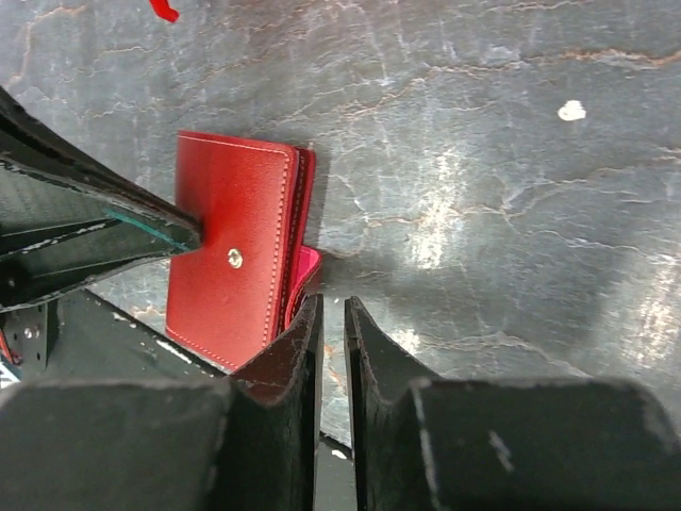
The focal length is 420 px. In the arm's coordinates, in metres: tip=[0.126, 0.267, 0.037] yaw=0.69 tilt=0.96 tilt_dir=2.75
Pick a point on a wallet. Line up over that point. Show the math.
Wallet: pixel (237, 290)
Where the gripper would land: (368, 295)
Offset right in the picture: about -0.057 m
Offset up in the picture: about 0.000 m
Picture right, in the arm's axes = (cos(yaw), sin(yaw)) = (cos(0.69), sin(0.69)) = (0.771, 0.637)
Picture up, in the arm's axes = (-sin(yaw), cos(yaw)) = (-0.637, 0.771)
Move = offset right * picture right + offset up * picture up = -0.057 * (0.771, 0.637) + 0.000 * (-0.637, 0.771) = (-0.044, -0.036) m
New position = tip + move = (0.126, 0.267) + (-0.044, -0.036) = (0.082, 0.231) m
Length of the move = sqrt((-0.044)^2 + (-0.036)^2) = 0.057 m
Already lined up (within 0.02 m)? 0.057 >= 0.02, so no
